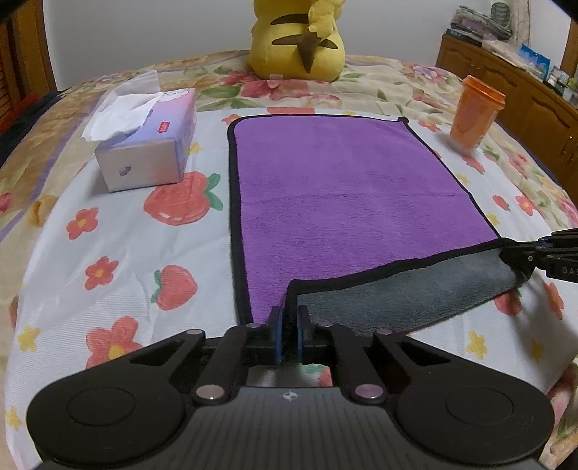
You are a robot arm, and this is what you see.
Q1. Looking at this photo, is the bed at [119, 253] farther from the camera than the surface at [483, 113]?
A1. No.

Q2. Tell me which of the cup at [475, 112] and the tissue box at [148, 141] sits nearer to the lens. Tell me briefly.
A2. The tissue box is closest.

Q3. Range to the towel at [346, 188]? Tell me briefly.
A3. The towel at [346, 188] sits about 26.7 cm away.

Q4. If you measured from the camera, would the surface at [227, 204] or the plush at [300, 39] be closer? Tell me briefly.
A4. The surface at [227, 204], it seems.

